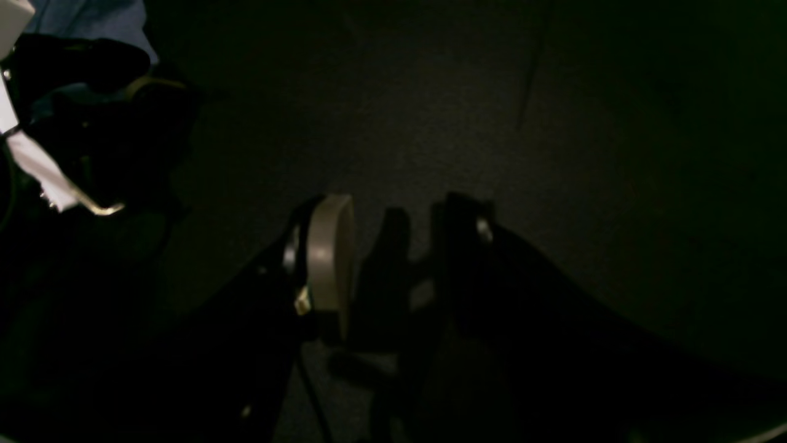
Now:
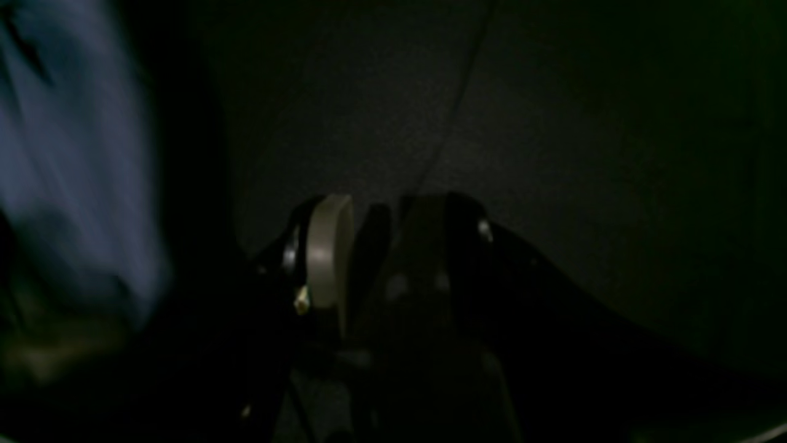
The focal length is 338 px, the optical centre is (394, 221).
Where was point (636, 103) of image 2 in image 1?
[715, 97]
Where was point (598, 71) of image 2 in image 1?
[667, 68]
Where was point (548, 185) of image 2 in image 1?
[627, 195]
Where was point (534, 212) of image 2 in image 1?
[615, 225]
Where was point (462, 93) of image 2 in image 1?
[522, 107]
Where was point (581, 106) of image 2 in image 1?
[653, 107]
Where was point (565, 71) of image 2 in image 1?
[630, 73]
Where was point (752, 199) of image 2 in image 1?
out of view
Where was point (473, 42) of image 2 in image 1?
[527, 54]
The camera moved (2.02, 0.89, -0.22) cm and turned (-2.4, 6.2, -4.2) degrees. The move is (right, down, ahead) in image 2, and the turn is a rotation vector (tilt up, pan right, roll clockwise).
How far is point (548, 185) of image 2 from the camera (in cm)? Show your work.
In image 1: (627, 195)
Lens distortion: small
Without the rotation = (627, 195) rotated by (2.4, -6.2, 4.2) degrees = (579, 198)
Disparity in x = 579 - 548 = 31 px
Pixels from centre = 579 - 394 = 185 px
Depth = (focal length * move right - pixels from centre * move ahead) / disparity = (338 * 2.02 - 185 * (-0.22)) / 31 = (682.76 - (-40.7)) / 31 = 723.46 / 31 = 23.3 cm
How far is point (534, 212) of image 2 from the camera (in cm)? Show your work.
In image 1: (615, 225)
Lens distortion: small
Without the rotation = (615, 225) rotated by (2.4, -6.2, 4.2) degrees = (566, 225)
Disparity in x = 566 - 534 = 32 px
Pixels from centre = 566 - 394 = 172 px
Depth = (focal length * move right - pixels from centre * move ahead) / disparity = (338 * 2.02 - 172 * (-0.22)) / 32 = (682.76 - (-37.84)) / 32 = 720.6 / 32 = 22.5 cm
